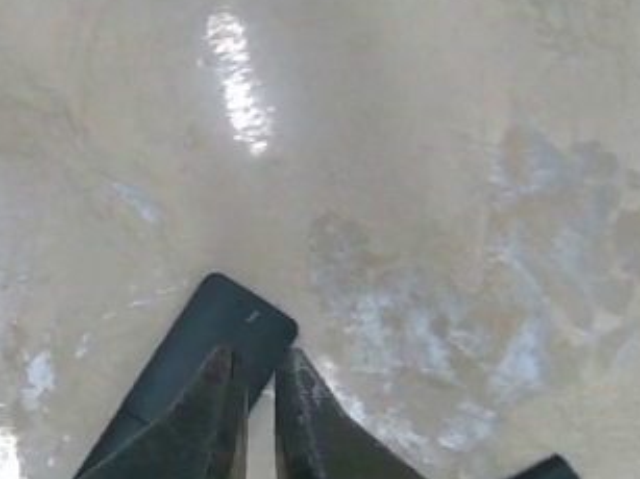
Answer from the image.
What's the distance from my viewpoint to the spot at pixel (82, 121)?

roughly 29.6 centimetres

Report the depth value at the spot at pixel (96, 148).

roughly 29.5 centimetres

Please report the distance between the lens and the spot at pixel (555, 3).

roughly 33.5 centimetres

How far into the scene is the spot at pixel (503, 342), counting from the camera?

roughly 29.9 centimetres

